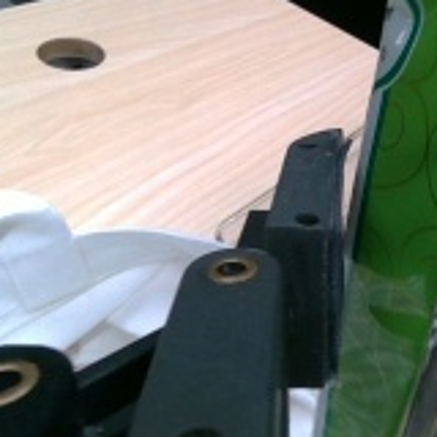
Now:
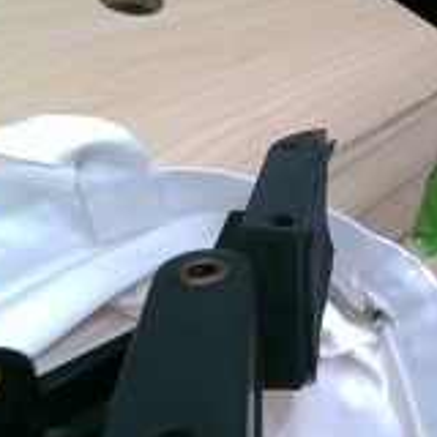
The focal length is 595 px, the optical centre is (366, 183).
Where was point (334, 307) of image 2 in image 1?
hidden
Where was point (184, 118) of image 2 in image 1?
[129, 168]
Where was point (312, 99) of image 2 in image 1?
[259, 136]
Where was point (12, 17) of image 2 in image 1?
out of view
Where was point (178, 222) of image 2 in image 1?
[111, 280]
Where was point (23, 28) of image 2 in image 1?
out of view
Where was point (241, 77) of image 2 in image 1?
[186, 121]
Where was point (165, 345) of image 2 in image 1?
on the gripper
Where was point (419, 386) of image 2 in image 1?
hidden
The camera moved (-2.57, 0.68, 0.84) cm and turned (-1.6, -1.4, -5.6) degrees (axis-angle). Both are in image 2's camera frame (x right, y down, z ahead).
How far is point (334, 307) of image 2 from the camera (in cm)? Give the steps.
Match in image 1: hidden, so can't triangulate
Depth by eye ~ 22.5 cm
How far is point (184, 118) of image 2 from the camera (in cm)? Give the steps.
Match in image 1: (129, 168)
Lens distortion: small
With the camera's turn undone = (129, 168) rotated by (1.6, 1.4, 5.6) degrees = (149, 129)
Parallax in x = 149 - 184 = -35 px
Pixels from centre = 149 - 366 = -217 px
Depth = (focal length * move right - pixels from centre * move ahead) / parallax = (595 * (-2.57) - (-217) * 0.84) / (-35) = (-1529.15 - (-182.28)) / (-35) = -1346.87 / (-35) = 38.5 cm
